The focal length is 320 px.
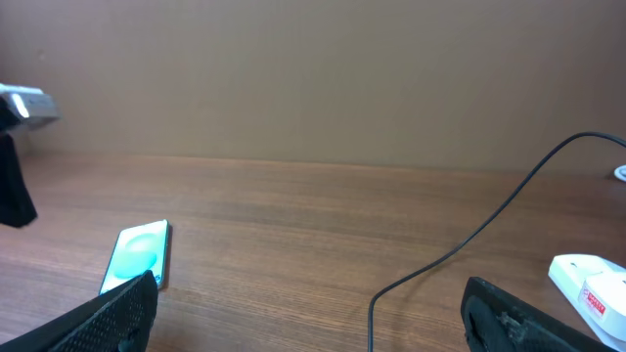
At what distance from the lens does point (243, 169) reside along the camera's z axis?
0.65 metres

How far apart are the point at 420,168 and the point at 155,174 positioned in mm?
536

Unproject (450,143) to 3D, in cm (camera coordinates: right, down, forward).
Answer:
(25.3, -5.8, 57.0)

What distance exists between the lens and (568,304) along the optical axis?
300mm

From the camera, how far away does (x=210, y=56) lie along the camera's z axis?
2.036 ft

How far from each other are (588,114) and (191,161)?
2.428 feet

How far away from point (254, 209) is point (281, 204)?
1.67 inches

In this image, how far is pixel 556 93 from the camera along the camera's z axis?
49.1 cm

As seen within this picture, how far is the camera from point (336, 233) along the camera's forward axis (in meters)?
0.43

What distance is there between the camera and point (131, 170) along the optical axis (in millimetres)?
696

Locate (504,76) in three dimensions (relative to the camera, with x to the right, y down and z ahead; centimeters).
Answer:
(30.9, -15.7, 50.1)

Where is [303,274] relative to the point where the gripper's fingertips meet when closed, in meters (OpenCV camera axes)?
(-0.007, 0.079, 0.270)

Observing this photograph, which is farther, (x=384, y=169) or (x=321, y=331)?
(x=384, y=169)

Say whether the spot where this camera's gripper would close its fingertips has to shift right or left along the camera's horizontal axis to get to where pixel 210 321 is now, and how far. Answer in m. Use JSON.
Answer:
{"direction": "left", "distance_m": 0.098}

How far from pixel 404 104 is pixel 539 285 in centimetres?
34.4

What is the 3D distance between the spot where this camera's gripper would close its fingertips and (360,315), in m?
0.24

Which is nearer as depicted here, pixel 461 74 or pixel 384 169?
pixel 461 74

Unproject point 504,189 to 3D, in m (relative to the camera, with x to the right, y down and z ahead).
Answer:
(0.311, 0.023, 0.505)

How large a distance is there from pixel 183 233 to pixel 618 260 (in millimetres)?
536

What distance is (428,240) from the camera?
404 mm

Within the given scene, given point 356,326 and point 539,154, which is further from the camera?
point 539,154

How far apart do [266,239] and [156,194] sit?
273 mm

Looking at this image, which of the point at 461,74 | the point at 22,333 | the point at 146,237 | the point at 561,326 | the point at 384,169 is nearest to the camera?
the point at 561,326

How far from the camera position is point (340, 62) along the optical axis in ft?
1.84

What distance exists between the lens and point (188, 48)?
626mm

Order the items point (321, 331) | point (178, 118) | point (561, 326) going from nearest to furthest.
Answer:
point (561, 326) < point (321, 331) < point (178, 118)

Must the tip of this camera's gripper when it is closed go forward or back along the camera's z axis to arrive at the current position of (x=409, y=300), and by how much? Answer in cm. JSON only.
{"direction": "forward", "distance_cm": 22.4}
